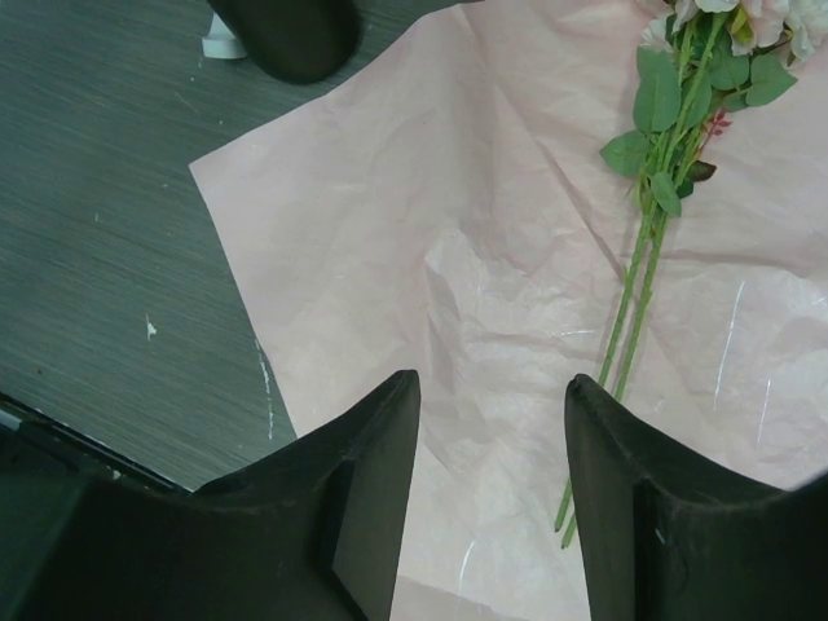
The left-right offset of the flower at 766,31 with respect to the end effector is 7.1 in right.
Along the tool axis, the paper at 427,219 sits beyond the tool tip by 10.1 in.
The left-right offset of the paper at 427,219 with respect to the end effector is 2.0 in left.
